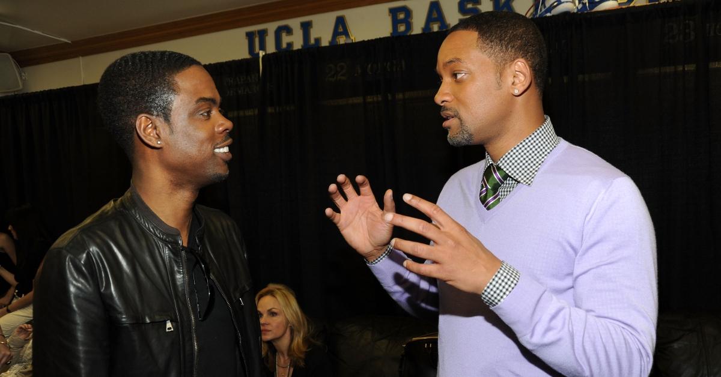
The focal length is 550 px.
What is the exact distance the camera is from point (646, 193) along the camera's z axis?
10.7ft

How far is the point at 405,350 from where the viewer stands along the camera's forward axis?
3113 mm

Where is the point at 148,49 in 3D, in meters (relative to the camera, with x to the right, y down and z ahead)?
(-1.95, -1.28, 5.02)

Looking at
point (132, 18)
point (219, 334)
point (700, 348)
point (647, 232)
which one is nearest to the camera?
point (647, 232)

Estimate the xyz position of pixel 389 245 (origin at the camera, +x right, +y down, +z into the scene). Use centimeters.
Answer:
(8, 16, 156)

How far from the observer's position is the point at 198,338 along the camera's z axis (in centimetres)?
145

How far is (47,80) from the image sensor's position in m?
5.64

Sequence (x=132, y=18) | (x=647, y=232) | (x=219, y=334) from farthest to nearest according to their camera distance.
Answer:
(x=132, y=18), (x=219, y=334), (x=647, y=232)

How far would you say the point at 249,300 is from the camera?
1.69m

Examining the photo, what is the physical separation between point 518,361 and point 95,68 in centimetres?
531

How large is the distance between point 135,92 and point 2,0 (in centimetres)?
374

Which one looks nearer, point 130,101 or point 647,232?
point 647,232

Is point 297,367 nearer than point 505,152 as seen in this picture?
No

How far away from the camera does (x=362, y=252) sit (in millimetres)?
1531

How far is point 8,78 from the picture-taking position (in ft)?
18.1

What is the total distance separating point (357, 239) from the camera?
153 centimetres

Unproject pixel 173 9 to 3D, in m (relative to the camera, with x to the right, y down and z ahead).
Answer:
(-1.58, -1.52, 4.62)

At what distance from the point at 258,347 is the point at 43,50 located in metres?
5.23

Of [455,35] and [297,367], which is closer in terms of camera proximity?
[455,35]

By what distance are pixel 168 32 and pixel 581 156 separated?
444 cm

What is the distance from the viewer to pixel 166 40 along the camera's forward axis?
4.99 metres

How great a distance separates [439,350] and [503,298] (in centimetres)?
53

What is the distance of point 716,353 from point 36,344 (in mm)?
3018
